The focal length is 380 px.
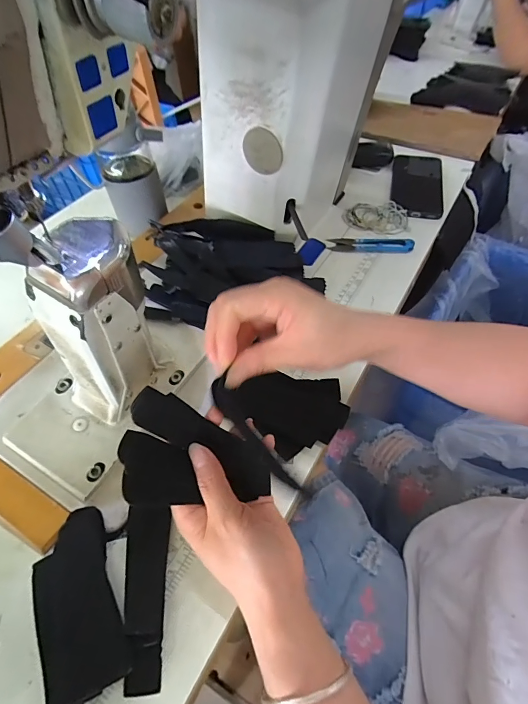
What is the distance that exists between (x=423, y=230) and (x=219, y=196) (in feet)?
0.968

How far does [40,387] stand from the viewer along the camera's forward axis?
0.370 meters

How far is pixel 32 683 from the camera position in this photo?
0.261 meters

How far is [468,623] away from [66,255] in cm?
41.4

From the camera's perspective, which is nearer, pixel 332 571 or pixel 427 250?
pixel 332 571

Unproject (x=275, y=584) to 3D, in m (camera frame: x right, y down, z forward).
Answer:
(0.007, 0.153, 0.248)

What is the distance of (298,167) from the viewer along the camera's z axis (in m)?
0.403

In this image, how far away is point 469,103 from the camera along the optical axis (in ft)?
2.573

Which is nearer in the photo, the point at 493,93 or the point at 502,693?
the point at 502,693

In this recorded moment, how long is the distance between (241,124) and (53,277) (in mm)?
264

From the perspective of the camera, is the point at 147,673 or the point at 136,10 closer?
the point at 136,10

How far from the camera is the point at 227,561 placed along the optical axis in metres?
0.250

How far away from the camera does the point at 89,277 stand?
0.232 metres

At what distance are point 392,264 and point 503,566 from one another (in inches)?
13.85

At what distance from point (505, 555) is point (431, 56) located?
1365 millimetres

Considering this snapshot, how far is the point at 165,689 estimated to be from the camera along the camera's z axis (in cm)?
25.6

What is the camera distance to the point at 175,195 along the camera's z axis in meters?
0.616

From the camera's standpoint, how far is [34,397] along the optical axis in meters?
0.364

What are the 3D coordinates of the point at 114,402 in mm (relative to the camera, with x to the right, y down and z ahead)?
(-133, 45, 335)

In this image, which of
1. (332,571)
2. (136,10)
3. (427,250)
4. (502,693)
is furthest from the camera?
(427,250)

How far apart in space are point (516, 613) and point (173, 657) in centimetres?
23.5

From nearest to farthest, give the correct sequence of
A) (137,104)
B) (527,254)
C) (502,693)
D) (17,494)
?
(502,693)
(17,494)
(137,104)
(527,254)

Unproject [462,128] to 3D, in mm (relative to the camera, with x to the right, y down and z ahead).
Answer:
(384, -431, 722)
